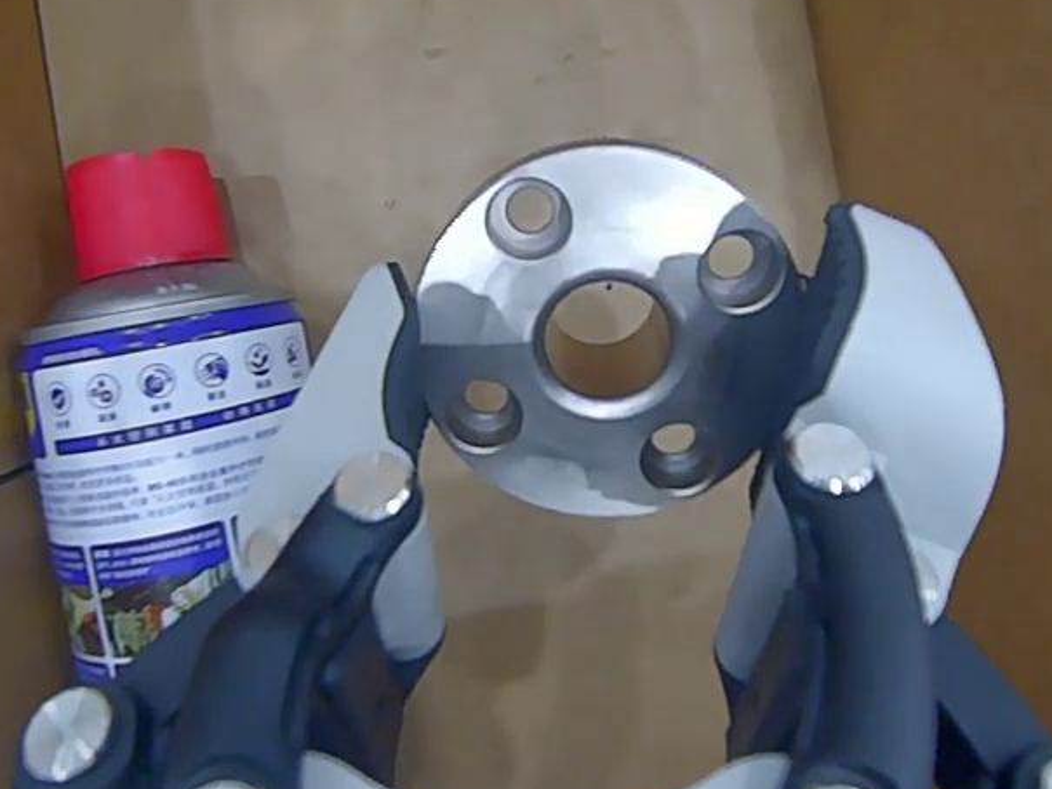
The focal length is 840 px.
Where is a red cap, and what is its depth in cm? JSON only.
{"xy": [146, 209], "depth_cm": 18.6}
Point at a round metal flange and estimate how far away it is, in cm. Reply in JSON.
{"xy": [564, 405], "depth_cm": 11.9}
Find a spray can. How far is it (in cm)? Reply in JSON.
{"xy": [160, 381], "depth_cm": 17.0}
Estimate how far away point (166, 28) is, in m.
0.228
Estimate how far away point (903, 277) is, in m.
0.099
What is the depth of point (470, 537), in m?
0.238
